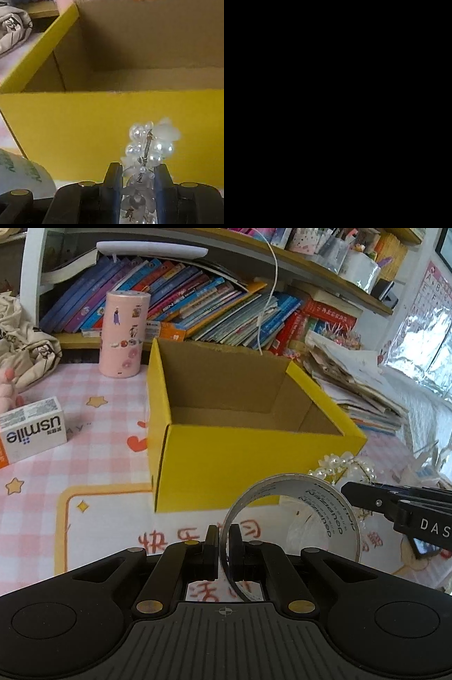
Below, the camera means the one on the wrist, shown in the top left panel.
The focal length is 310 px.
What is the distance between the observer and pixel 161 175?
0.376 feet

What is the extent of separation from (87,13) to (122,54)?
0.079 metres

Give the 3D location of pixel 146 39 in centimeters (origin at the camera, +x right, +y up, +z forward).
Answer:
(4.8, 10.0, 42.0)

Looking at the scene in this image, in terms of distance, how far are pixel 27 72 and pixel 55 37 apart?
7.7cm

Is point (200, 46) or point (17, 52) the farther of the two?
point (17, 52)

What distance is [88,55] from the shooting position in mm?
457

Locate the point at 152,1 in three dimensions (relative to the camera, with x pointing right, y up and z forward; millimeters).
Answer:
(51, 144, 382)

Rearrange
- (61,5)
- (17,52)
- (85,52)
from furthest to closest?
(17,52), (61,5), (85,52)

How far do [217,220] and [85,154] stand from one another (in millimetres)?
217

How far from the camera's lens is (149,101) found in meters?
0.224

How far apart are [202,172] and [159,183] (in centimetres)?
17.2

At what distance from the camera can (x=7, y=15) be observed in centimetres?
60.4

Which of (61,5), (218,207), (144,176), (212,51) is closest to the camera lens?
(218,207)

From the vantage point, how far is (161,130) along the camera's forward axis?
0.149m

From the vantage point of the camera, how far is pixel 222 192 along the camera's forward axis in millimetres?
271

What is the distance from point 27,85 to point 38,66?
30 millimetres

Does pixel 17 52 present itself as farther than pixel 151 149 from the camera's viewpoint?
Yes

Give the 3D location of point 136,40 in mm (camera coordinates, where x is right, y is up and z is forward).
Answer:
(34, 100, 424)

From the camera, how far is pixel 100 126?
0.828ft

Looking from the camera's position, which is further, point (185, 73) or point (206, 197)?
point (185, 73)

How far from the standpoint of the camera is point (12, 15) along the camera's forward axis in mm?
604

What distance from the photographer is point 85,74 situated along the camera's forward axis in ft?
1.469

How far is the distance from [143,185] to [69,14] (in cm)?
31.6
